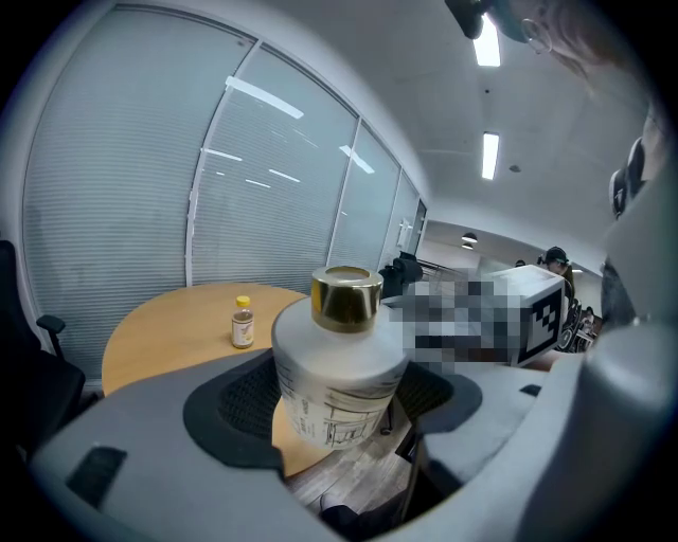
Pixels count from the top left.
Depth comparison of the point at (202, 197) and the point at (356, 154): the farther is the point at (356, 154).
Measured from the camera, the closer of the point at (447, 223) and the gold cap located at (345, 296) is the gold cap located at (345, 296).
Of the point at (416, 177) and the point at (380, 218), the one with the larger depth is the point at (416, 177).
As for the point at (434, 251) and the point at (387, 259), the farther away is the point at (434, 251).
